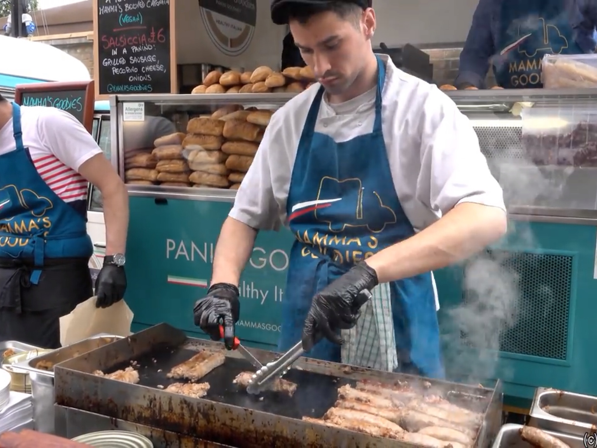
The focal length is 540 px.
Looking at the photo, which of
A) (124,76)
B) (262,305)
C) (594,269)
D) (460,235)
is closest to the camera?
(460,235)

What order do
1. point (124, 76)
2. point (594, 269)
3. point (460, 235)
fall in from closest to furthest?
point (460, 235), point (594, 269), point (124, 76)

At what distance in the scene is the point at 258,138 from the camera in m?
3.30

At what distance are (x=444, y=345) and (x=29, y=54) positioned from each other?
6315 millimetres

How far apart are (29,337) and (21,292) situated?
0.25 metres

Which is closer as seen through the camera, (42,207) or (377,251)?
(377,251)

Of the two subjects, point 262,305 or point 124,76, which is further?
point 124,76

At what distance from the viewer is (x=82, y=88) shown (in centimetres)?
399

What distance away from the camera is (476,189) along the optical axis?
1.62 m

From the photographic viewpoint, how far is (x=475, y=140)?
5.80ft

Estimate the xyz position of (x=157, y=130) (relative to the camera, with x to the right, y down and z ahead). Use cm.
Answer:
(-93, -62, 362)

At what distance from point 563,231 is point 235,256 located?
157cm

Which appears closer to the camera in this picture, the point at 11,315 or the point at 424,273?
the point at 424,273

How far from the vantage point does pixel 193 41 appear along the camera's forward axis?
3.93m

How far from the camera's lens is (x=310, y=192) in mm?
1955

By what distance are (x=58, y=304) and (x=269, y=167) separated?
1478 millimetres

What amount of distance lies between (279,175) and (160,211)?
1621mm

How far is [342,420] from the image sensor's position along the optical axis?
1.44 metres

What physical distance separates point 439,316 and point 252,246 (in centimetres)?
121

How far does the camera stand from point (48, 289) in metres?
2.80

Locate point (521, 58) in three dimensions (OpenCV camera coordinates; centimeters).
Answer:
(131, -97, 313)

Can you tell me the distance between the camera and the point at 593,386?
2557mm

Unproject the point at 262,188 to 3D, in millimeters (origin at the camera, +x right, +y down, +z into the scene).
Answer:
(-139, -139, 2113)
